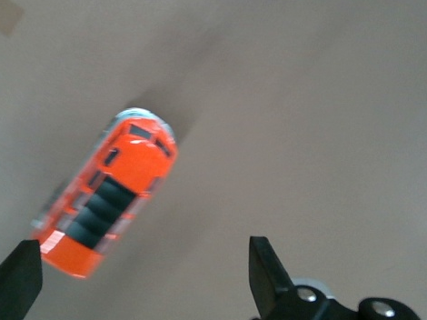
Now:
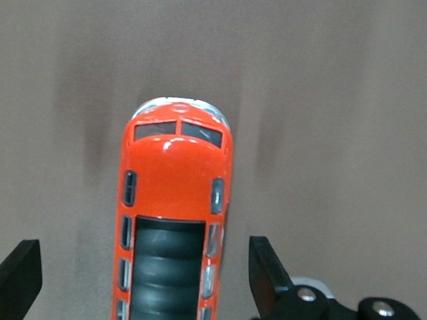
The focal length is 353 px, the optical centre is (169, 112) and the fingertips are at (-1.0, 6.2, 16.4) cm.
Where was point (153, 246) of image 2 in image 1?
[106, 193]
